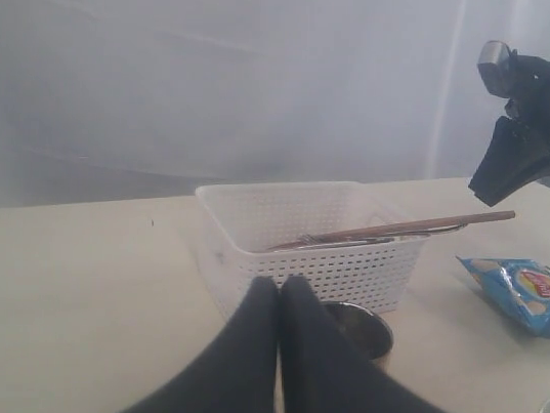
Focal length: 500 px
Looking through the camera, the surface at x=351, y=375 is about 7.5 centimeters away.
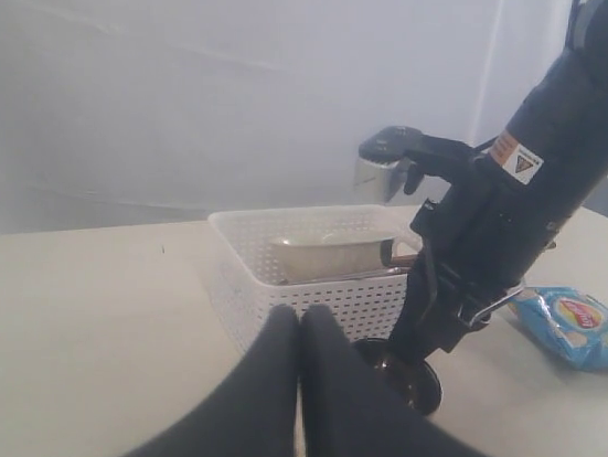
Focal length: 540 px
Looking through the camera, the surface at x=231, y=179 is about 92.9 centimeters away.
